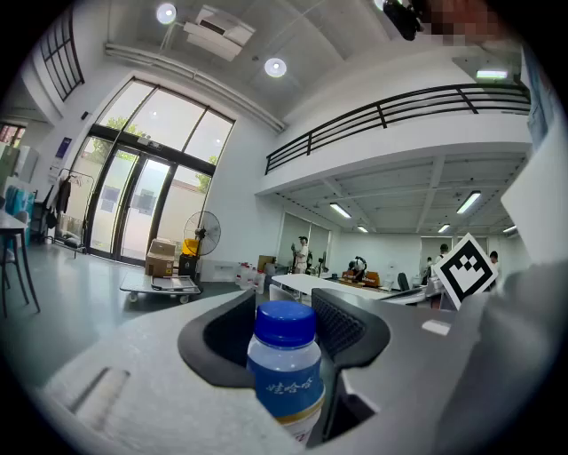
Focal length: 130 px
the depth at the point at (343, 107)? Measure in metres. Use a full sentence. In camera coordinates, the point at (343, 107) has a depth of 2.363 metres.
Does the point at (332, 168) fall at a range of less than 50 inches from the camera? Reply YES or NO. NO
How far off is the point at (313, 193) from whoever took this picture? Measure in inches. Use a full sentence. The range from the camera to the point at (313, 193) is 149.4 inches.
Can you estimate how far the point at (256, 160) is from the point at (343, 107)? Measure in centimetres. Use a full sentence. The estimated distance from the point at (256, 160) to the point at (343, 107) is 283.1 centimetres.
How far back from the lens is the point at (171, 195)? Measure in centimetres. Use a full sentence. The depth of the point at (171, 195) is 263.9 centimetres.
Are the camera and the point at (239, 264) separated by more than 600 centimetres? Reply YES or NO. NO
